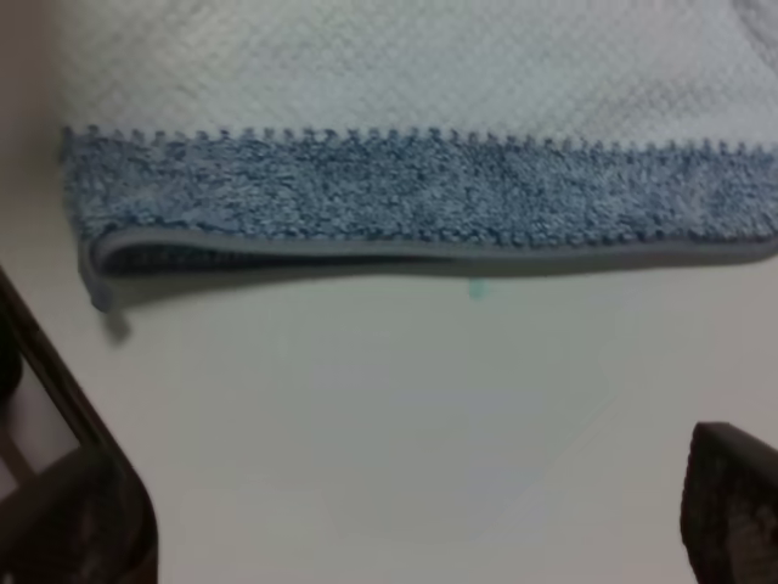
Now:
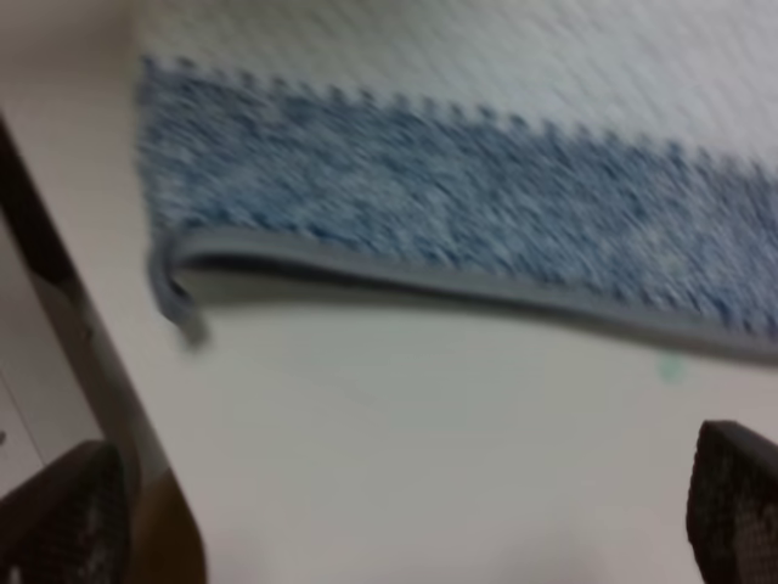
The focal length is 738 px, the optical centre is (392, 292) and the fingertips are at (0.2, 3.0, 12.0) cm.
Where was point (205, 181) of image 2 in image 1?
[116, 200]
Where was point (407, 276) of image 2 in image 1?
[271, 248]
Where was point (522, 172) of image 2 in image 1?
[341, 167]
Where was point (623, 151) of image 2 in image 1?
[402, 140]
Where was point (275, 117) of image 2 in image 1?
[160, 157]
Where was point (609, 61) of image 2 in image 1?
[380, 85]
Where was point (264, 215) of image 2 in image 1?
[162, 218]
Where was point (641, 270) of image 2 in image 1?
[435, 218]
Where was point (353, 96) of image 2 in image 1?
[214, 134]
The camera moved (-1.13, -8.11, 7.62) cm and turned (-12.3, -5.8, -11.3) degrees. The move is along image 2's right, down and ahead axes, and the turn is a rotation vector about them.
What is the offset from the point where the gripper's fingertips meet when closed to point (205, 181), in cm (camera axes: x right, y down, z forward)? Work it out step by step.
In image 1: (116, 200)
Lens distortion: small
With the camera's turn undone = (116, 200) rotated by (12.3, 5.8, 11.3) degrees = (224, -9)
Parallax in y = -9 - 181 = -190 px
Pixels from centre = -9 - 292 = -301 px
Depth = (focal length * move down - pixels from centre * move ahead) / parallax = (738 * (-8.11) - (-301) * 7.62) / (-190) = (-5985.18 - (-2293.62)) / (-190) = -3691.56 / (-190) = 19.4 cm
Right of the camera = (x - centre x) * depth / focal length = (205 - 392) * 19.4 / 738 = -4.9 cm
Down from the camera = (y - centre y) * depth / focal length = (181 - 292) * 19.4 / 738 = -2.9 cm
Offset = (right, down, depth) - fingertips = (-4.9, -2.9, 19.4) - (0.2, 3.0, 12.0) = (-5.1, -5.9, 7.4) cm
Between the fingers? no
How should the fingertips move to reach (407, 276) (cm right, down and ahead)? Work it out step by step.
In image 1: (271, 248)
Lens distortion: small
With the camera's turn undone = (271, 248) rotated by (12.3, 5.8, 11.3) degrees = (370, 70)
Parallax in y = 70 - 276 = -206 px
Pixels from centre = 70 - 292 = -222 px
Depth = (focal length * move down - pixels from centre * move ahead) / parallax = (738 * (-8.11) - (-222) * 7.62) / (-206) = (-5985.18 - (-1691.64)) / (-206) = -4293.54 / (-206) = 20.8 cm
Right of the camera = (x - centre x) * depth / focal length = (407 - 392) * 20.8 / 738 = 0.4 cm
Down from the camera = (y - centre y) * depth / focal length = (276 - 292) * 20.8 / 738 = -0.5 cm
Offset = (right, down, depth) - fingertips = (0.4, -0.5, 20.8) - (0.2, 3.0, 12.0) = (0.2, -3.5, 8.8) cm
Between the fingers? no
